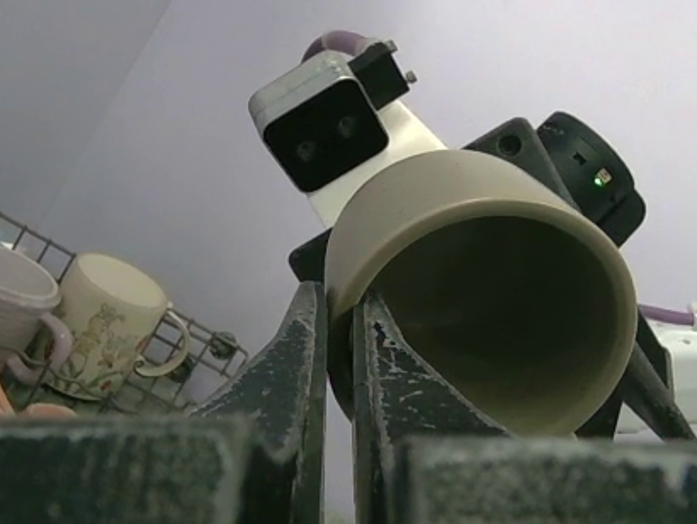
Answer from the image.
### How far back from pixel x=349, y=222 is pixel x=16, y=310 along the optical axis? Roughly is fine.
42cm

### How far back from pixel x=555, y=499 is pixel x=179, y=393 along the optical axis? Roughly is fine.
74cm

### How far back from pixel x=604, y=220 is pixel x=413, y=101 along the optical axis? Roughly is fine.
47cm

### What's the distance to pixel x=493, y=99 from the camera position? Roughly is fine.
77cm

